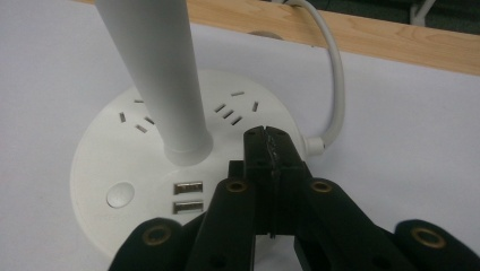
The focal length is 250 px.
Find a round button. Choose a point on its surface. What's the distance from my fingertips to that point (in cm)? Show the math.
Where the fingertips would meet: pixel (259, 149), depth: about 11.2 cm
Round button: pixel (119, 195), depth: about 10.9 cm
Forward = object depth - fingertip depth = 10.9 - 11.2 = -0.3 cm
Right of the fingertips: about -6.2 cm
Down from the fingertips: about 2.0 cm
Total distance = sqrt(forward^2 + right^2 + down^2) = sqrt((-0.3)^2 + (-6.2)^2 + 2.0^2) = 6.5 cm
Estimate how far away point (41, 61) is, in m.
0.204
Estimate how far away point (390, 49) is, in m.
0.242
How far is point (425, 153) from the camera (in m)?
0.155
